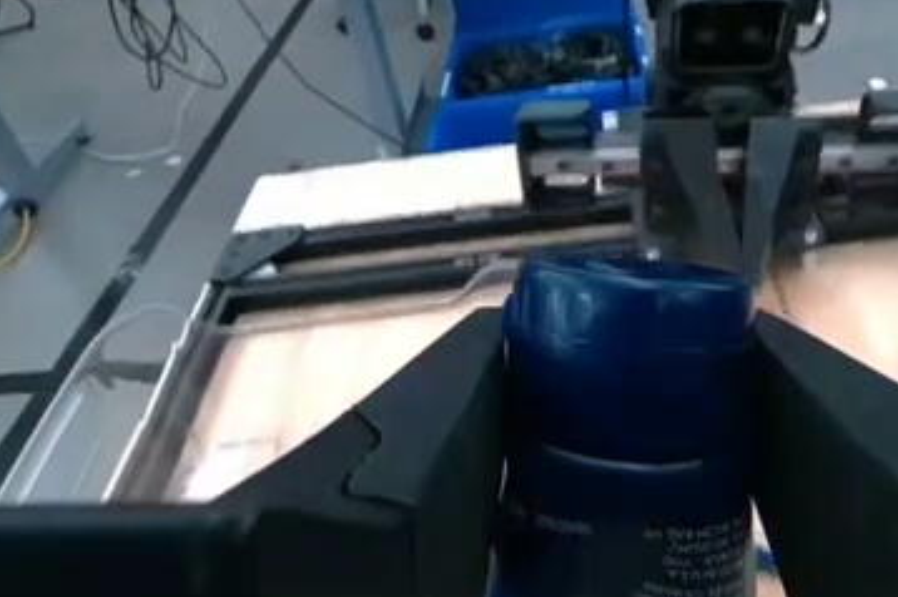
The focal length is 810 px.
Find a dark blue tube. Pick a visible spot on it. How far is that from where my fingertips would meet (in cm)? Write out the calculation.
Where the fingertips would meet: at (623, 352), depth ≈ 11.0 cm
Dark blue tube: at (623, 578), depth ≈ 8.7 cm
Forward = object depth − fingertip depth = 8.7 − 11.0 = -2.3 cm
Right of the fingertips ≈ -0.2 cm
Down from the fingertips ≈ 2.1 cm
Straight-line distance = √(forward² + right² + down²) = √((-2.3)² + (-0.2)² + 2.1²) = 3.1 cm
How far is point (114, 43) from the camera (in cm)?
336.9
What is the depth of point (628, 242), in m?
0.584
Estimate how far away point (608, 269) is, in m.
0.095
